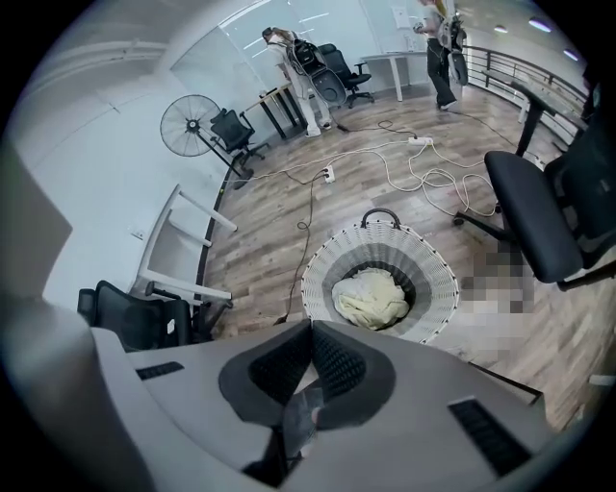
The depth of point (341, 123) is 1.72 m.
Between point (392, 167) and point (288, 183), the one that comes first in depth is point (392, 167).
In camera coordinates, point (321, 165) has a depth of 1.39 m.
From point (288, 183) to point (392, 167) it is 1.04 m.
